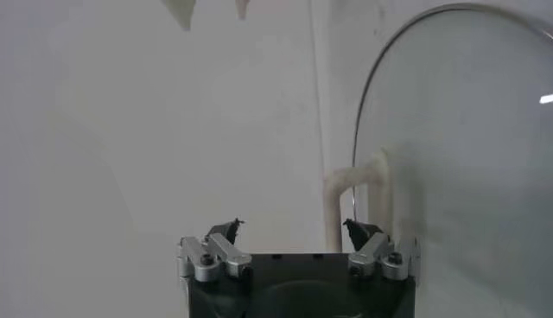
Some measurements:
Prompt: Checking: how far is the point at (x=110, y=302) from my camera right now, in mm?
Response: ~546mm.

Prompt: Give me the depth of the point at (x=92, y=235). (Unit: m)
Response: ~0.543m.

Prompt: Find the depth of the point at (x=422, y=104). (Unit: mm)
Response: ~201mm.

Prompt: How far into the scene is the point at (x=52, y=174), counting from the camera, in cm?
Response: ~53.1cm.

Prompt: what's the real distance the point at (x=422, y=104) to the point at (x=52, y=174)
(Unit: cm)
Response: ~62.7cm.

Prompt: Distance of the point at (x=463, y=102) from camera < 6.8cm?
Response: No.

